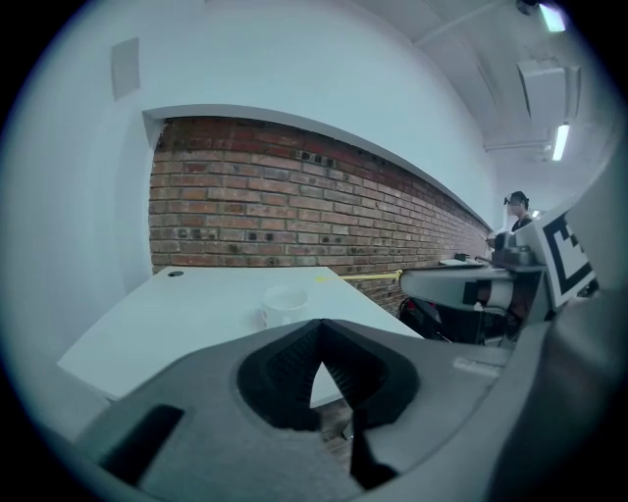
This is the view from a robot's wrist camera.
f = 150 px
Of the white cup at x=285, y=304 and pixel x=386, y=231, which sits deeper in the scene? pixel x=386, y=231
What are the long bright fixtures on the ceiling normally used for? They are lights, used to illuminate the room.
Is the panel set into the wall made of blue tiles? No, it's made of reddish-brown bricks.
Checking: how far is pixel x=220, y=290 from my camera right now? about 426 millimetres
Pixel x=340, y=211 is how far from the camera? about 783 millimetres
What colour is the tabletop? The tabletop is white.
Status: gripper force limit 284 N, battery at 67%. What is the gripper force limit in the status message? The gripper force limit is 284 N.
